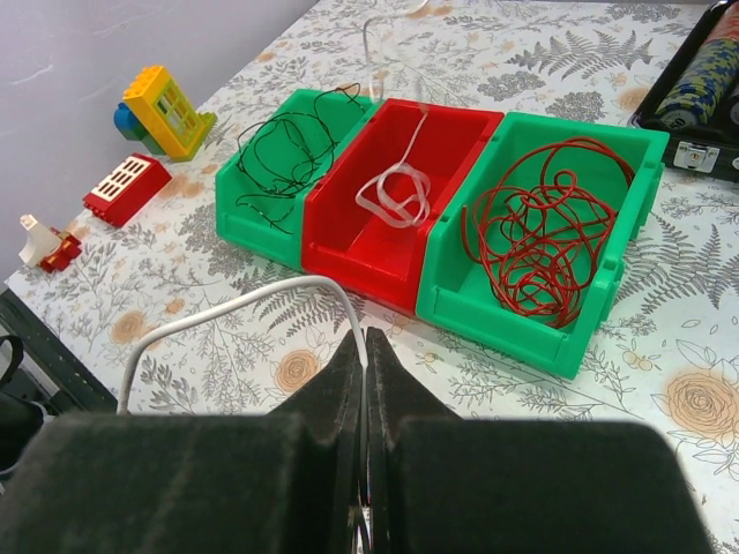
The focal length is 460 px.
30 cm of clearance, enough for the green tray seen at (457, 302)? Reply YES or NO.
YES.
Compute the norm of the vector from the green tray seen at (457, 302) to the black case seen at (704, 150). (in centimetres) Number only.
23.8
